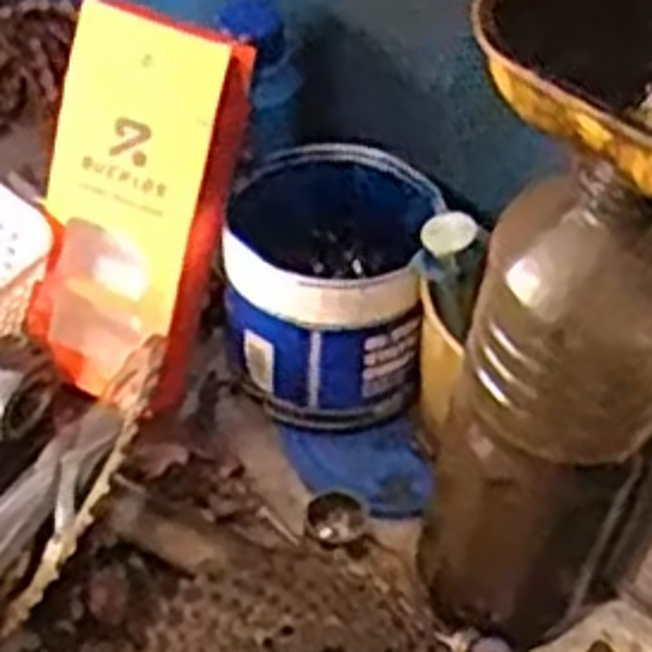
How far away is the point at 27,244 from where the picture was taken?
0.681 metres

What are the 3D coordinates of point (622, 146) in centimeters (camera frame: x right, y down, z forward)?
(7.8, -4.7, 38.4)

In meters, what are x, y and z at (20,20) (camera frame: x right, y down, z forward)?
(-0.175, -0.174, 0.820)

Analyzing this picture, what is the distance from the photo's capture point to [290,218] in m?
0.702

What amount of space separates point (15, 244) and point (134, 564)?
16.8cm

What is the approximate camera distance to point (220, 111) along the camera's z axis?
2.058 ft

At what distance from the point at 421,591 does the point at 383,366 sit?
106mm

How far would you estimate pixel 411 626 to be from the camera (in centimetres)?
59.1

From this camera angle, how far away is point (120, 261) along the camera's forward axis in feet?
2.253

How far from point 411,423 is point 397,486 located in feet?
0.100

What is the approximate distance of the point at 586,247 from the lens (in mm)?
452

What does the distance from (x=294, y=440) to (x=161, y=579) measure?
0.103 m

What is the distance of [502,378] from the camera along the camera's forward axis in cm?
50.9

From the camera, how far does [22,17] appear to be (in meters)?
0.820

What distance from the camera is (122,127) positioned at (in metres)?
0.634

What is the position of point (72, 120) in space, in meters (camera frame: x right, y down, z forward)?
(-0.114, -0.092, 0.643)

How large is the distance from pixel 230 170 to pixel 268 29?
0.223 feet
